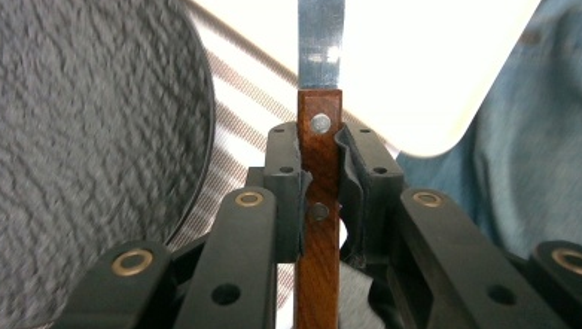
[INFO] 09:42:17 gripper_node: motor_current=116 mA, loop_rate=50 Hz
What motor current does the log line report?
The log line reports a motor current of 116 mA.
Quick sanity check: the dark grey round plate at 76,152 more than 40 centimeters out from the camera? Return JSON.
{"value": false}
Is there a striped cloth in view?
Yes, there is.
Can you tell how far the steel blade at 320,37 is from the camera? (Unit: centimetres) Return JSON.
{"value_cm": 9.4}
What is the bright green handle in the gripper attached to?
The handle is brown, not green; it's attached to a metal blade.
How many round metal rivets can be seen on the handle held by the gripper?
Two rivets can be seen on the handle.
